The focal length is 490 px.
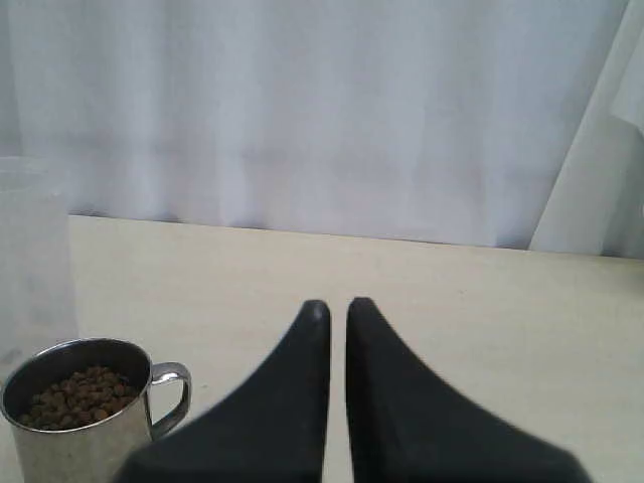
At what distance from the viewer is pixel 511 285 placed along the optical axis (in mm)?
657

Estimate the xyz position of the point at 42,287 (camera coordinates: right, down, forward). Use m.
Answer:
(-0.216, 0.050, 0.388)

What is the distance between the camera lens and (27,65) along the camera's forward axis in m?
0.652

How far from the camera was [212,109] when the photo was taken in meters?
0.672

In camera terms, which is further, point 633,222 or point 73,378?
point 633,222

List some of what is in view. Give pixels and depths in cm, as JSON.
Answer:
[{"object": "curtain", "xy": [322, 112], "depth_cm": 67.0}]

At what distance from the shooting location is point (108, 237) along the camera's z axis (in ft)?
2.237

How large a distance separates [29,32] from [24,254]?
0.404 metres

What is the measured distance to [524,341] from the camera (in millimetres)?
540

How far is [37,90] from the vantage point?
0.666m

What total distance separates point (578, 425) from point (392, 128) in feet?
1.348

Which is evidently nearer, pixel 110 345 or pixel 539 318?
pixel 110 345

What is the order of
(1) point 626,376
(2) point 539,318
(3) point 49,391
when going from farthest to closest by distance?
1. (2) point 539,318
2. (1) point 626,376
3. (3) point 49,391

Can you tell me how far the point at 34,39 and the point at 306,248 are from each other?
44.2 centimetres

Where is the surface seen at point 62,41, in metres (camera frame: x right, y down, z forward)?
(-0.328, -0.230, 0.637)

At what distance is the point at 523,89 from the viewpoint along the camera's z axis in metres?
0.655

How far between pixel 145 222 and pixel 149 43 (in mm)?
253

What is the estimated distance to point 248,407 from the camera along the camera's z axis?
0.069 m
